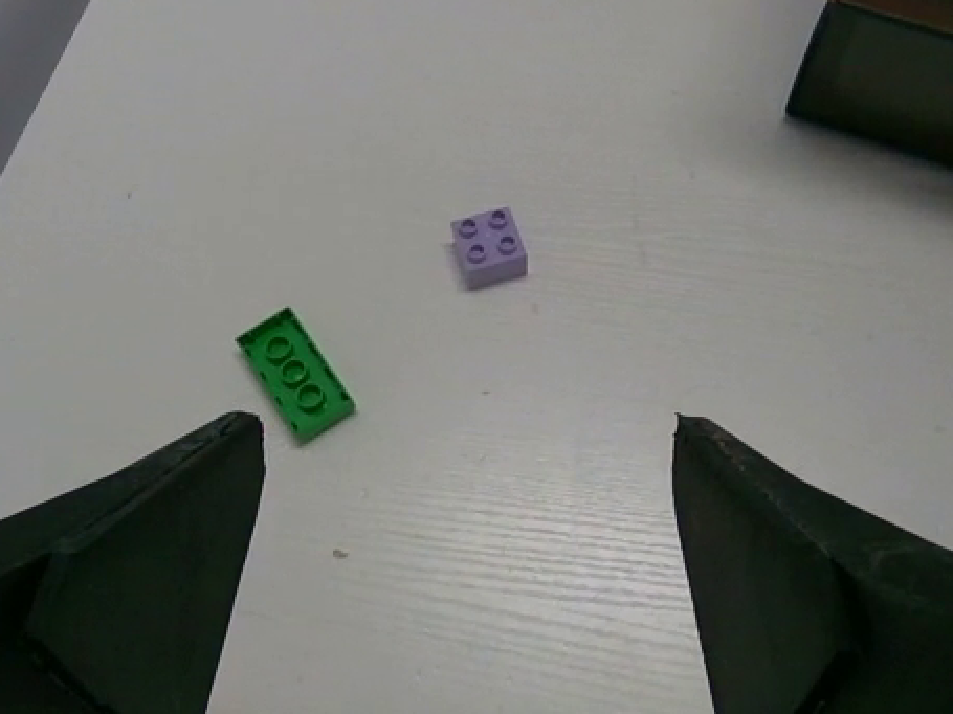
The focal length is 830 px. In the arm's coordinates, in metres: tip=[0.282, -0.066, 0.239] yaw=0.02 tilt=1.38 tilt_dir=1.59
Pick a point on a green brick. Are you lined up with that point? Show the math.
Green brick: at (311, 396)
Where the gripper would land if lowered straight down: (486, 637)
Error right in the picture ~ -0.087 m
Error up in the picture ~ 0.109 m
Picture right, in the arm's axes = (cos(yaw), sin(yaw)) = (cos(0.02), sin(0.02)) = (1.000, 0.020)
Picture up, in the arm's axes = (-sin(yaw), cos(yaw)) = (-0.020, 1.000)
Move = error right * picture right + error up * picture up = -0.087 * (1.000, 0.020) + 0.109 * (-0.020, 1.000) = (-0.089, 0.107) m
Goal = tip + move = (0.282, -0.066) + (-0.089, 0.107) = (0.193, 0.041) m
Distance to move = sqrt((-0.089)**2 + 0.107**2) = 0.139 m
Lined up (within 0.02 m)? 0.139 >= 0.02, so no
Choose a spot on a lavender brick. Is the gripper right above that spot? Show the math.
Lavender brick: at (489, 248)
Where the gripper would land if lowered straight down: (486, 637)
Error right in the picture ~ 0.000 m
Error up in the picture ~ 0.183 m
Picture right, in the arm's axes = (cos(yaw), sin(yaw)) = (cos(0.02), sin(0.02)) = (1.000, 0.020)
Picture up, in the arm's axes = (-sin(yaw), cos(yaw)) = (-0.020, 1.000)
Move = error right * picture right + error up * picture up = 0.000 * (1.000, 0.020) + 0.183 * (-0.020, 1.000) = (-0.004, 0.183) m
Goal = tip + move = (0.282, -0.066) + (-0.004, 0.183) = (0.278, 0.117) m
Distance to move = sqrt((-0.004)**2 + 0.183**2) = 0.183 m
Lined up (within 0.02 m)? 0.183 >= 0.02, so no
